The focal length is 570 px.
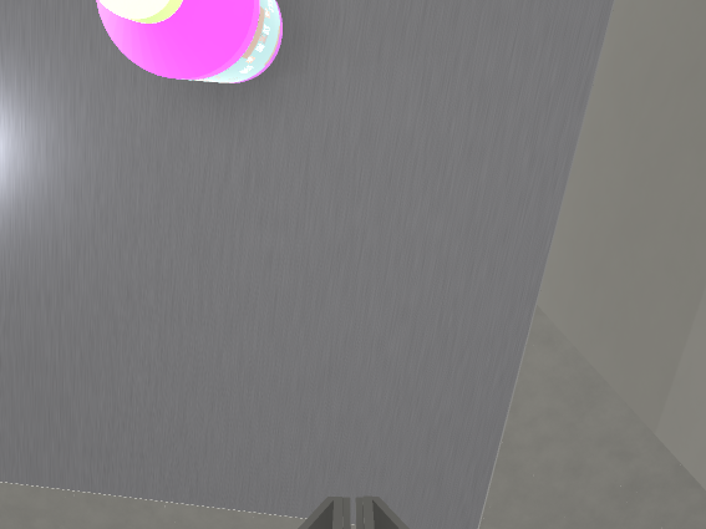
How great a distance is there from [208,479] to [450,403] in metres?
0.197

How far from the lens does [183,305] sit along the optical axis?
0.406 m

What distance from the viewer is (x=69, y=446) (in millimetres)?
437

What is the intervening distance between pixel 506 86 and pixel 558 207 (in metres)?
0.089

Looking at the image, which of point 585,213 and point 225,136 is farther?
point 585,213

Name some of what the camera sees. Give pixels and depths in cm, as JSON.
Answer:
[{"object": "bottle", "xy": [189, 18], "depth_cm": 21.9}]

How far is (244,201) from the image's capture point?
38.5 centimetres

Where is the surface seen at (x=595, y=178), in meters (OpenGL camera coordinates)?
(0.404, 0.143, -0.955)

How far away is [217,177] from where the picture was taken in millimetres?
380

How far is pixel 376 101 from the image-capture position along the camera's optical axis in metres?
0.367

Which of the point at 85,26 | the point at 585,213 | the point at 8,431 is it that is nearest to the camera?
the point at 85,26

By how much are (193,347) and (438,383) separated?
18.2 centimetres

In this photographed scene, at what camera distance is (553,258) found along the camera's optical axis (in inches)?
42.63

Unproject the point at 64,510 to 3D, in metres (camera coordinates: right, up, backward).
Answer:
(-0.696, -0.594, -1.376)

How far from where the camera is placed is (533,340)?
4.147ft

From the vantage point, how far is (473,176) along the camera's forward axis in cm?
38.2

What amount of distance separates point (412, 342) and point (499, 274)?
0.079 m
